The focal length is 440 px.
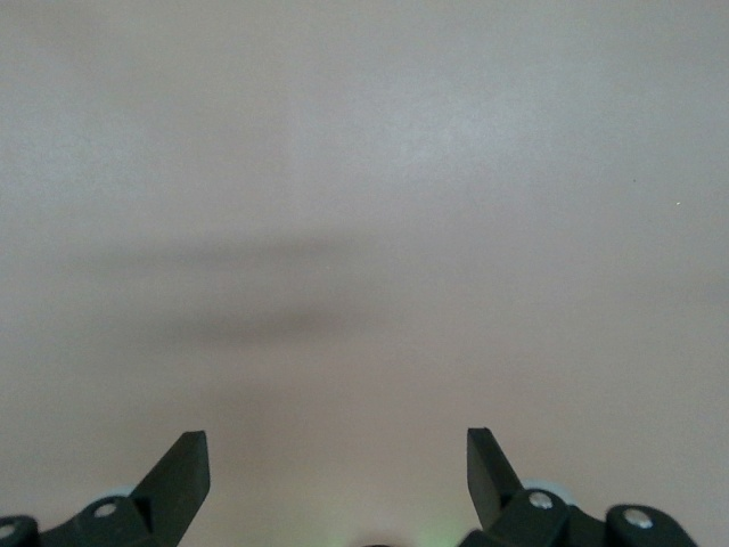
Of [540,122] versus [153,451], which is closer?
[540,122]

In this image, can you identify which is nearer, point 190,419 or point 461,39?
point 461,39

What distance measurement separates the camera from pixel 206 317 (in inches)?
23.81

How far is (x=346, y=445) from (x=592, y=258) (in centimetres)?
43.0

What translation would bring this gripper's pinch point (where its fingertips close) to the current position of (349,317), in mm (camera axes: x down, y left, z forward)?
(-2, 14, 439)

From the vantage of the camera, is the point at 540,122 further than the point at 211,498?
No

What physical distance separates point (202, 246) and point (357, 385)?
0.934ft

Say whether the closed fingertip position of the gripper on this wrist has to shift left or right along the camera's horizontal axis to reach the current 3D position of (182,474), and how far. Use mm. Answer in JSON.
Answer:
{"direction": "left", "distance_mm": 44}

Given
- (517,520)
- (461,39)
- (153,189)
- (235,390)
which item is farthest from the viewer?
(235,390)

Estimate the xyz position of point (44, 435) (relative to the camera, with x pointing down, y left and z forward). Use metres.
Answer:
(0.237, 0.476, 0.645)

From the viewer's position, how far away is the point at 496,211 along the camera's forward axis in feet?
1.871

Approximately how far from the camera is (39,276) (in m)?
0.594

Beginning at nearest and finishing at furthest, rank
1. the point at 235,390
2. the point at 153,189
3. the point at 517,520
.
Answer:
the point at 517,520, the point at 153,189, the point at 235,390

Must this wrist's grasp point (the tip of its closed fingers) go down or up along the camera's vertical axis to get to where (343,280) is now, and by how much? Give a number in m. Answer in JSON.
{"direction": "up", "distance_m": 0.052}

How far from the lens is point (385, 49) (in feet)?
1.742

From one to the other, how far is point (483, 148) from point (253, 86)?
0.297 meters

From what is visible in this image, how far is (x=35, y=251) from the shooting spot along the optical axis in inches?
23.11

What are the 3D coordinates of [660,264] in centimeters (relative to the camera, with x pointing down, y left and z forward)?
(-1.4, -39.0, 58.2)

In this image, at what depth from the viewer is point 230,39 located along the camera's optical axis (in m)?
0.531

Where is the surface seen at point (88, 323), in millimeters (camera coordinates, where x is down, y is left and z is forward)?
(66, 388, 608)

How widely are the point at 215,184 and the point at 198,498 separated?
48.6cm

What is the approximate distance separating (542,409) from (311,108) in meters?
0.518

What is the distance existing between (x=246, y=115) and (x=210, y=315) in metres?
0.268

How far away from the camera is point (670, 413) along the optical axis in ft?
2.056

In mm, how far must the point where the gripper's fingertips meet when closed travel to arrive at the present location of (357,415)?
490

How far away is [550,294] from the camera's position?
0.592 m

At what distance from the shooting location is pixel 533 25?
0.523 metres
